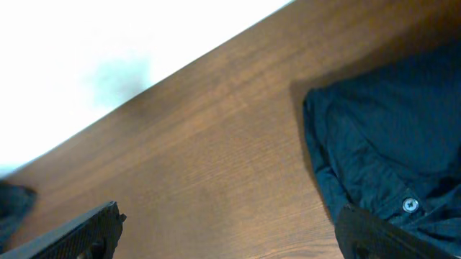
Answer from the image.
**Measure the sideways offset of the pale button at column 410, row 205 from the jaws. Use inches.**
Right 10.1 inches.

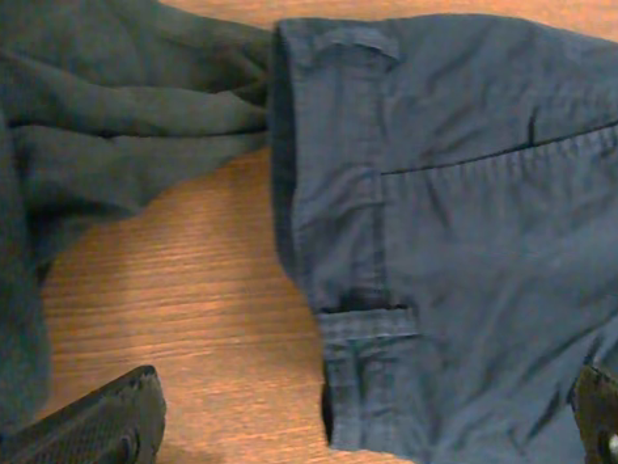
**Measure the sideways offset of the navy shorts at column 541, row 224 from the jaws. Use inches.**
Right 3.4 inches.

